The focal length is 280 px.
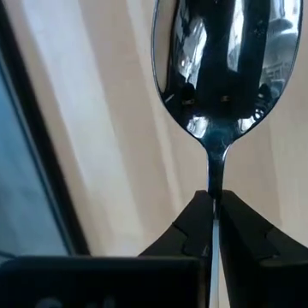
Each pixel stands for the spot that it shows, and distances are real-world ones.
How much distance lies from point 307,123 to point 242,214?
0.115m

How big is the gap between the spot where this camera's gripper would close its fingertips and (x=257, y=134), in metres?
0.096

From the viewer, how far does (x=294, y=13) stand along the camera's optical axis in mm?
78

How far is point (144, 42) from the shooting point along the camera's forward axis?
0.693 ft

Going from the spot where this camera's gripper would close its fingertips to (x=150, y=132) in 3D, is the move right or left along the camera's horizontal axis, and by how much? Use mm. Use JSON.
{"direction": "left", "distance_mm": 25}

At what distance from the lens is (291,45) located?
3.19 inches

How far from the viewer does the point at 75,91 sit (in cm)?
27.1

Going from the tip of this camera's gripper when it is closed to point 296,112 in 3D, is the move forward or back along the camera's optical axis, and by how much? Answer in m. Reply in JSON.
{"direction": "forward", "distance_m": 0.057}

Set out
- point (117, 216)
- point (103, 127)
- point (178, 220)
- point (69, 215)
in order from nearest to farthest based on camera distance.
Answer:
point (178, 220)
point (103, 127)
point (117, 216)
point (69, 215)

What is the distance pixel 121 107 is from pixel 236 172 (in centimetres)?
11.4

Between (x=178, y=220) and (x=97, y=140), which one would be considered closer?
(x=178, y=220)

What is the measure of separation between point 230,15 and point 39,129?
0.896 ft

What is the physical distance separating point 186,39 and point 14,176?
1715 mm

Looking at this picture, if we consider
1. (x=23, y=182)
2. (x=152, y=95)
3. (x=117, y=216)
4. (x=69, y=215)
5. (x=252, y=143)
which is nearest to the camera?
(x=252, y=143)

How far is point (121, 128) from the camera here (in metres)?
0.255

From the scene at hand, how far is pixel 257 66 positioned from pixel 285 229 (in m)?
0.154

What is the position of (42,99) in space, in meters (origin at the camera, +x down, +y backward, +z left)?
(-0.056, -0.304, 0.115)

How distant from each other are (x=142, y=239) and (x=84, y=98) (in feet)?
0.500

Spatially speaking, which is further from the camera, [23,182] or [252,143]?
[23,182]

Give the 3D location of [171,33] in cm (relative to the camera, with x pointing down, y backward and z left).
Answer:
(-3.7, -8.6, -0.6)

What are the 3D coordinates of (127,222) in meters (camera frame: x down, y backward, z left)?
(0.073, -0.297, 0.027)

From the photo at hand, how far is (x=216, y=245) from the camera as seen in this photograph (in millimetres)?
89

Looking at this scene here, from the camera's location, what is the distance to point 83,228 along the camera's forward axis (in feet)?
1.147

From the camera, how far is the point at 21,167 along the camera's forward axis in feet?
5.079

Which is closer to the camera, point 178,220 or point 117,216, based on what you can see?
point 178,220

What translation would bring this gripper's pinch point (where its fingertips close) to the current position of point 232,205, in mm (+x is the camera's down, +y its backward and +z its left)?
(-4, 21, -1)

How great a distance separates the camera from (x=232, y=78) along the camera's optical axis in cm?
8.6
